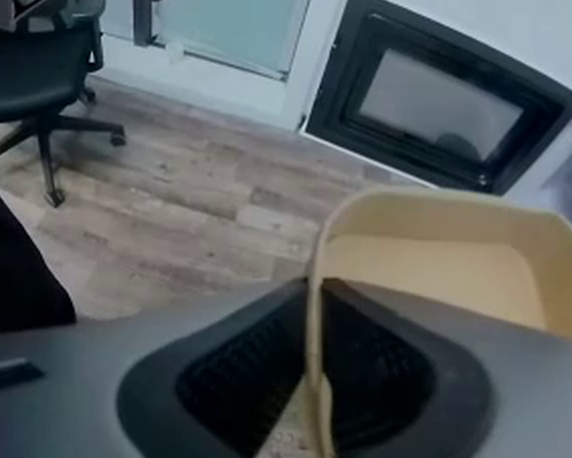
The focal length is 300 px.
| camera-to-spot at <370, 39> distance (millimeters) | 309 |
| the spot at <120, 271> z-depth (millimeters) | 979 |
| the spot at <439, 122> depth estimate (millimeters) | 379 |
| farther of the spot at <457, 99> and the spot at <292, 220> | spot at <292, 220> |
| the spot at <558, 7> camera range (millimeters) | 693 |
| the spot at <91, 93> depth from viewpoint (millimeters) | 1242 |
